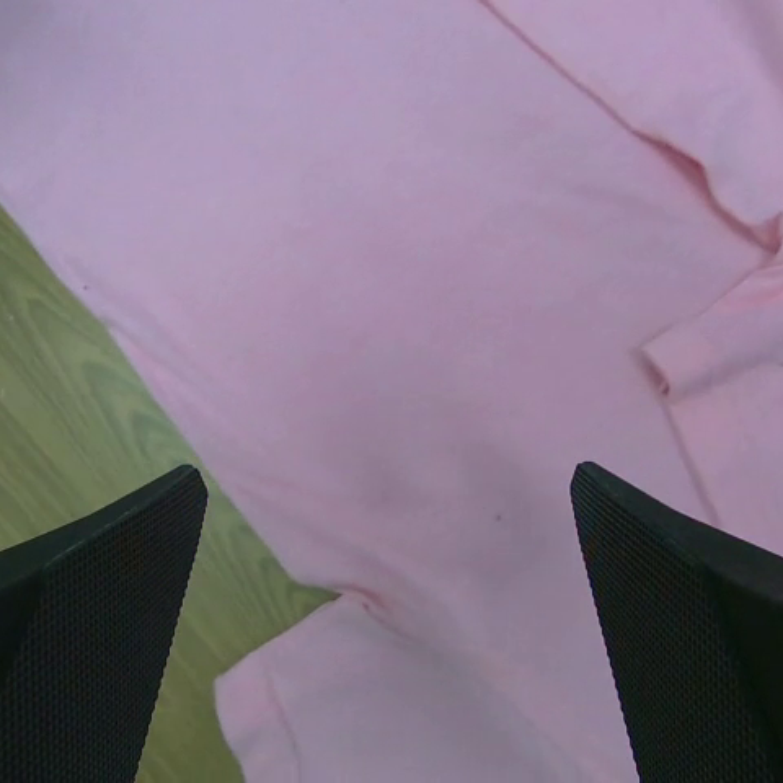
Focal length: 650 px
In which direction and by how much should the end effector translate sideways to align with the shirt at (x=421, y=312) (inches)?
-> 0.5 inches right
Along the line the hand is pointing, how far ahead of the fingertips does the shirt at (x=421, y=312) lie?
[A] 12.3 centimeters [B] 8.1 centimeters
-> A
